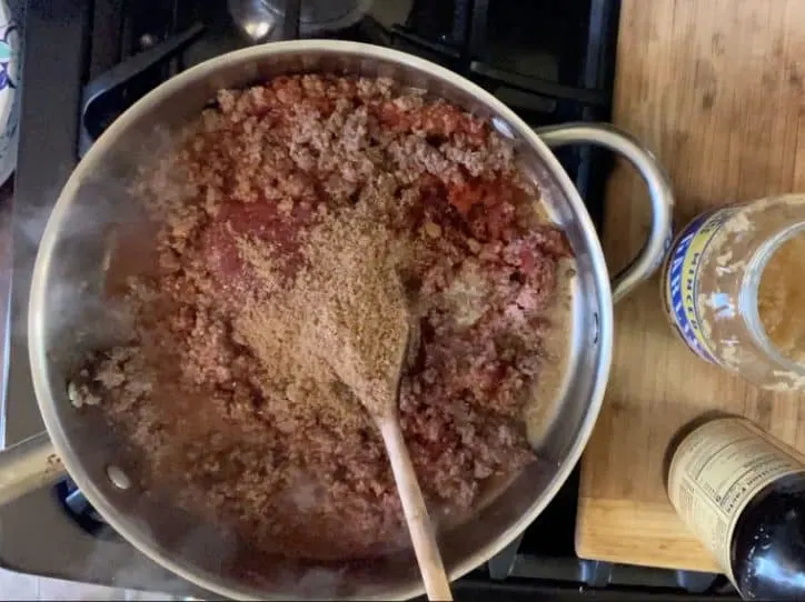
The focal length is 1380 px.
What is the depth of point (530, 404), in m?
0.811
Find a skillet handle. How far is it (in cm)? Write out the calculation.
Position in the image: (647, 176)
Endpoints: (596, 124), (658, 264)
Size in pixels = √((658 − 596)² + (264 − 124)²) = 153 px
Physical size ≈ 8.2 cm
Depth = focal length × physical size ÷ size in pixels = 1380 × 8.2 ÷ 153 = 74.0 cm
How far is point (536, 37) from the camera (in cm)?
82.1
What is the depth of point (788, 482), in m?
0.699
